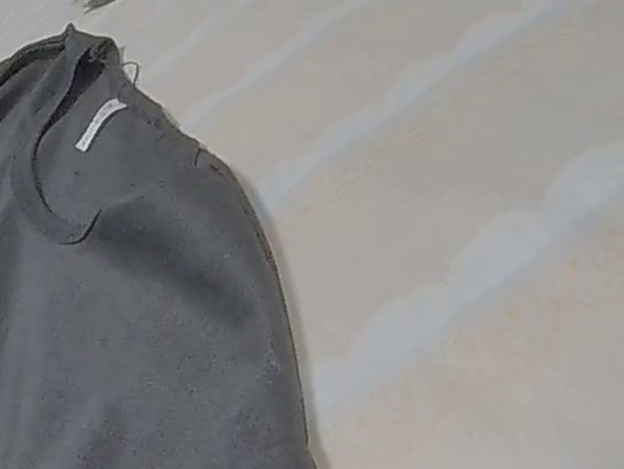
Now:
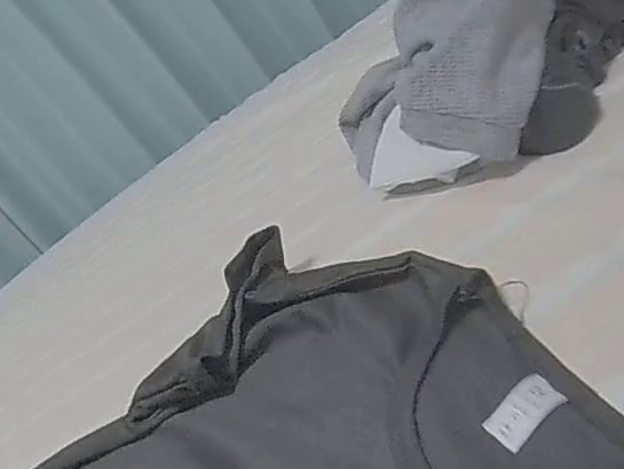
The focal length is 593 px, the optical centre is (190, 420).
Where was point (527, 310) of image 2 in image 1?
[143, 70]
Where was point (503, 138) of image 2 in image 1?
out of view
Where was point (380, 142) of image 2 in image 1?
out of view
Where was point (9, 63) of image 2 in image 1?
out of view
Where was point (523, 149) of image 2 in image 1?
out of view
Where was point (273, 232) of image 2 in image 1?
out of view
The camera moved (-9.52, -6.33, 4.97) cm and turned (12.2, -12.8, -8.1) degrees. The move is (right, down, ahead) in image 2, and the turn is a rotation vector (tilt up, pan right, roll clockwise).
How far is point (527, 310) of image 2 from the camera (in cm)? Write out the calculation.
Match in image 1: (143, 70)
Lens distortion: too large to triangulate
Estimated depth ≈ 26.3 cm
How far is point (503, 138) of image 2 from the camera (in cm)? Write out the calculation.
Match in image 1: out of view, so can't triangulate
Estimated depth ≈ 32.9 cm
